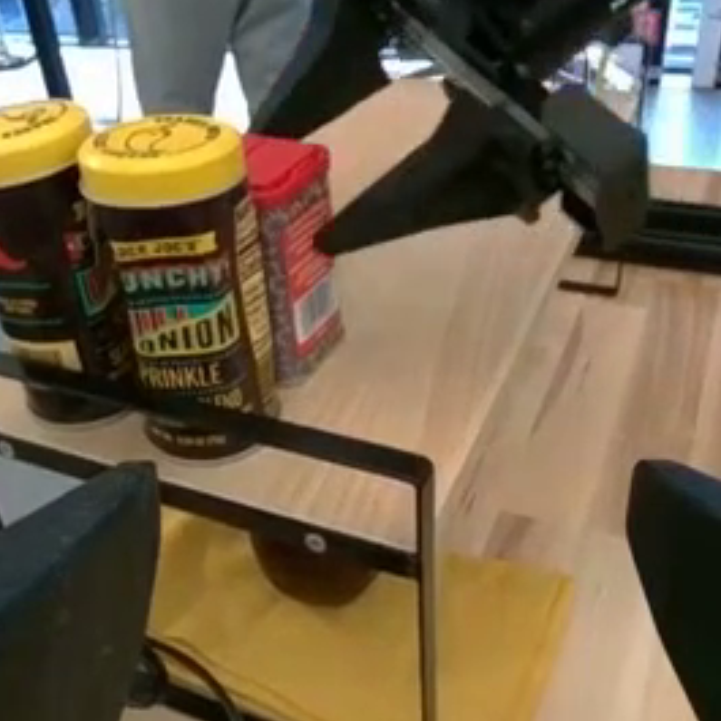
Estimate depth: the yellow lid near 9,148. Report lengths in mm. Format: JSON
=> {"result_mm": 266}
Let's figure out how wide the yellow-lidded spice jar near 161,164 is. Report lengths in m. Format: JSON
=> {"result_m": 0.045}
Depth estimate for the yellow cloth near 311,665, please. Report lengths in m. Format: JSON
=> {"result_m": 0.398}
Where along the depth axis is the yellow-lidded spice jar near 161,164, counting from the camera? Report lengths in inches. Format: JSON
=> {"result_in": 9.7}
